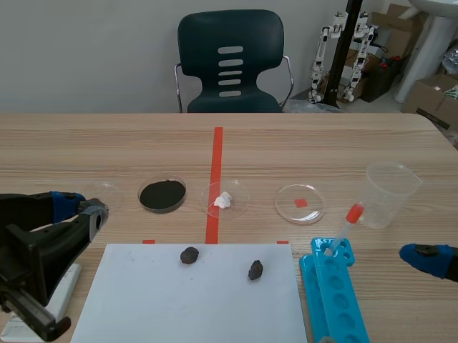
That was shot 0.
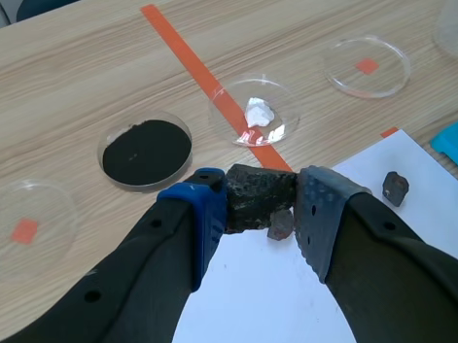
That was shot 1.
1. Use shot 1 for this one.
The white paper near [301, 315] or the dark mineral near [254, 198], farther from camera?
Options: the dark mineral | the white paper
the white paper
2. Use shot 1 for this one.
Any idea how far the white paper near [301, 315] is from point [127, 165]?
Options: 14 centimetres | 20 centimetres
20 centimetres
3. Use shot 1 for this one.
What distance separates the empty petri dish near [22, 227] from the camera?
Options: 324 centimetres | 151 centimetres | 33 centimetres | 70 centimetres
33 centimetres
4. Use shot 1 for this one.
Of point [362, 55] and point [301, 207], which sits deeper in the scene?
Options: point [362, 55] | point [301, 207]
point [362, 55]
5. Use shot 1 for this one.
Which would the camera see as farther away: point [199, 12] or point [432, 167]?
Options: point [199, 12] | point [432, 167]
point [199, 12]
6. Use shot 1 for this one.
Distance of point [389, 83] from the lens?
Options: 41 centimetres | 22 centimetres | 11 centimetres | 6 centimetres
41 centimetres
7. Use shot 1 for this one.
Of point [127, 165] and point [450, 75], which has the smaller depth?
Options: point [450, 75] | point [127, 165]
point [127, 165]
